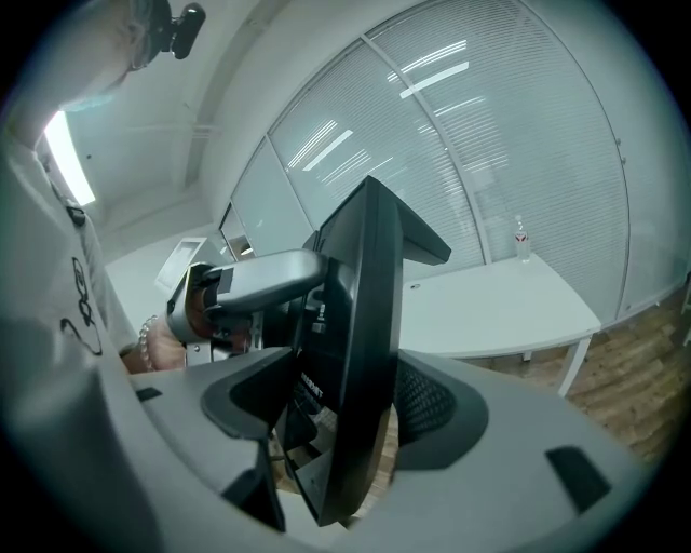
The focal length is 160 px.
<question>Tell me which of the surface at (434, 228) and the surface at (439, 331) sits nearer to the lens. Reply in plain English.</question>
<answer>That would be the surface at (439, 331).</answer>
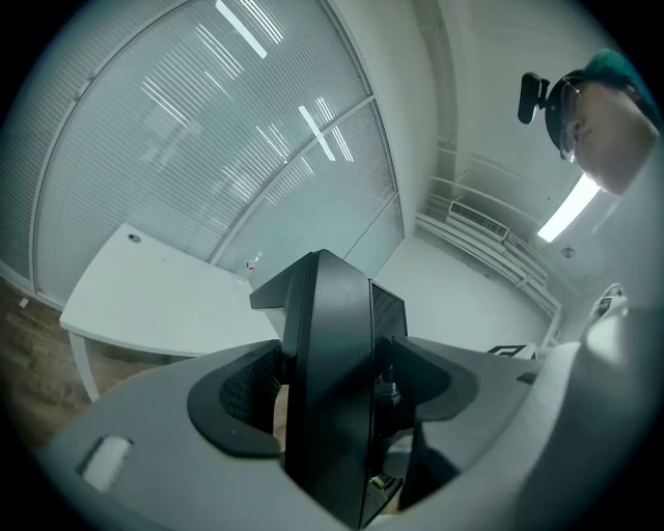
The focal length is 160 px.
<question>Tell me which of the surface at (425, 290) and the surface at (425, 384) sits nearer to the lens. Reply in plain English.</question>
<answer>That would be the surface at (425, 384).</answer>
